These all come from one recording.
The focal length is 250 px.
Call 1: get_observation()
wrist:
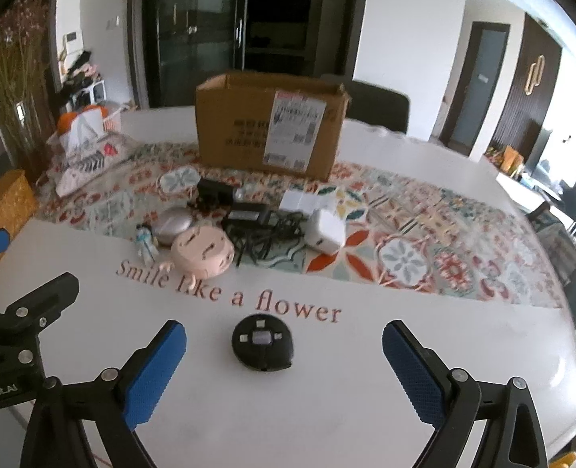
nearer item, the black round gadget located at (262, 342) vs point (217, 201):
black round gadget located at (262, 342)
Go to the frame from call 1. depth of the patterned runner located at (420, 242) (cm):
34.3
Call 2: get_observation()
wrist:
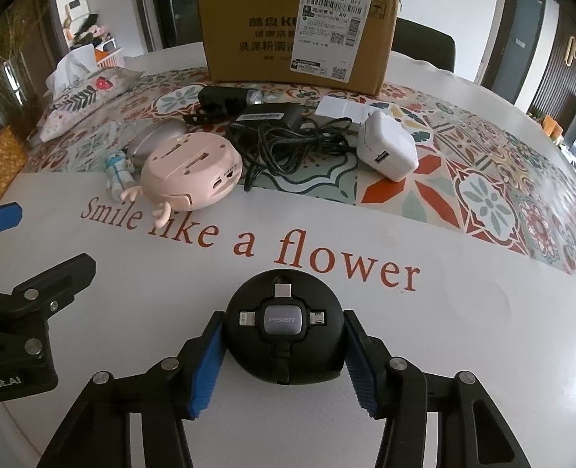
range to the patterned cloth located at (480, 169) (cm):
20.6
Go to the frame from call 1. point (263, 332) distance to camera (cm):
20.3
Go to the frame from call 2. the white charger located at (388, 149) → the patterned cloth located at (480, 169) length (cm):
15.1
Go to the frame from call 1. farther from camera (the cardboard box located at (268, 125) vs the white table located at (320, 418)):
cardboard box
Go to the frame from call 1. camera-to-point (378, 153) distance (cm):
54.7
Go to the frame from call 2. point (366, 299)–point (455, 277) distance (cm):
7.1
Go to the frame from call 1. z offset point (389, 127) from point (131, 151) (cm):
35.6
